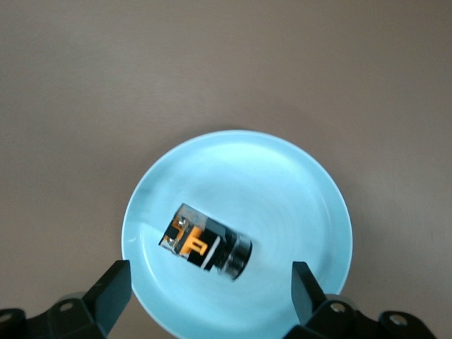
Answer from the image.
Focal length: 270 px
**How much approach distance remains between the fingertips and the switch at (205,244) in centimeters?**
The axial distance from the jaws to the switch at (205,244) is 4.0 cm.

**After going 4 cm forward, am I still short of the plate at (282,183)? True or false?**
true

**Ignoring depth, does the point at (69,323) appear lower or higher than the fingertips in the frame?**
In the frame, the point at (69,323) appears lower than the fingertips.

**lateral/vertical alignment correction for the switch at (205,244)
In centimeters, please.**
Aligning the claw with the switch at (205,244) in the gripper's frame takes 0.6 cm left and 0.6 cm up.

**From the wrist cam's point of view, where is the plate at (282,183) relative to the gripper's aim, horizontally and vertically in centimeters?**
Centering the claw on the plate at (282,183) means moving it 5.6 cm right and 4.7 cm up.

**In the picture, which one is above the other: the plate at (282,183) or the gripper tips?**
In the picture, the plate at (282,183) is above the gripper tips.

